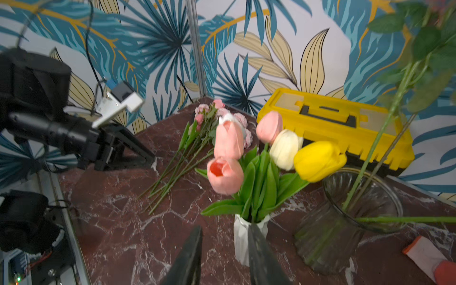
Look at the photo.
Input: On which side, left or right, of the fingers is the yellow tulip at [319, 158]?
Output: right
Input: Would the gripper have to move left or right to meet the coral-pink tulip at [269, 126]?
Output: right
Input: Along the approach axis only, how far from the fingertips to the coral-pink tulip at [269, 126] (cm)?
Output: roughly 13.0 centimeters
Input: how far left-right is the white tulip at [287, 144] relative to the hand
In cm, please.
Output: right: 7.2 centimeters
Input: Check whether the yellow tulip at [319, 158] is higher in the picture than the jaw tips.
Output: yes
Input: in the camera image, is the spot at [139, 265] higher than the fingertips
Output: no
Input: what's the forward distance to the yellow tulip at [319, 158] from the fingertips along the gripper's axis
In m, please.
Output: roughly 0.070 meters
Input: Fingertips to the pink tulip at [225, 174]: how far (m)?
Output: roughly 0.048 meters
